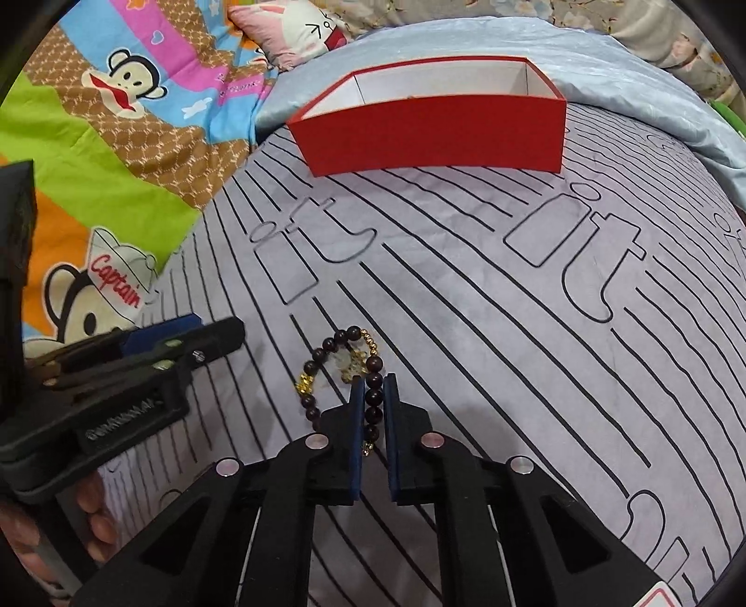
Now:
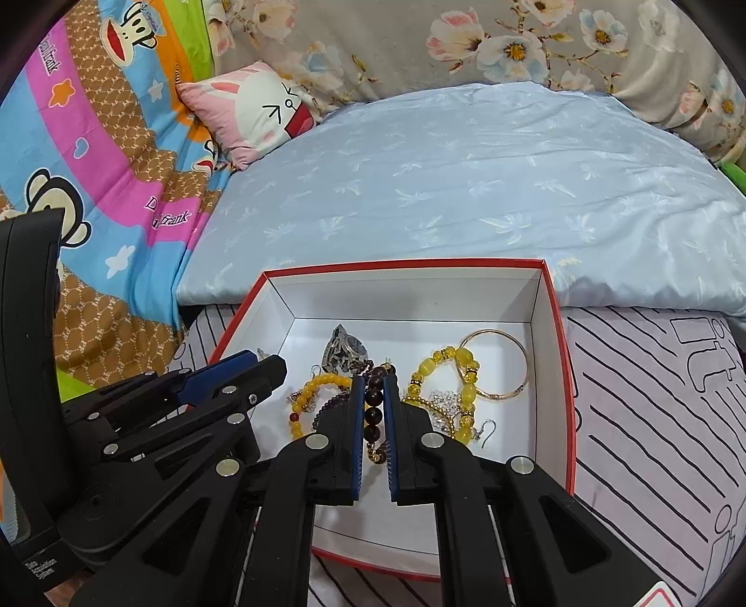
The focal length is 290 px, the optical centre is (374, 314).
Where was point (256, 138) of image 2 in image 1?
[300, 47]
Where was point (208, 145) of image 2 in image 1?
[258, 50]
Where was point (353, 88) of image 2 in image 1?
[381, 15]
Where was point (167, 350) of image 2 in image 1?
[241, 157]
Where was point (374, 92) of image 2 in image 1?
[399, 19]
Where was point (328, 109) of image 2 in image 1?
[359, 32]
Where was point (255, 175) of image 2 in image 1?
[305, 68]
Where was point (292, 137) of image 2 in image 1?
[330, 49]
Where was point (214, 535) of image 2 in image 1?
on the gripper
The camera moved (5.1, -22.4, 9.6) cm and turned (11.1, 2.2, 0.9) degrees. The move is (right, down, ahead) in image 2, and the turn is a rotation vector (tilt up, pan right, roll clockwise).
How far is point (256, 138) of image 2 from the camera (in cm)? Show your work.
In image 1: (300, 47)
Lens distortion: too large to triangulate
Estimated depth ~ 63.2 cm
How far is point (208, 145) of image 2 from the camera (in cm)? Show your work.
In image 1: (258, 50)
Lens distortion: too large to triangulate
Estimated depth ~ 56.3 cm
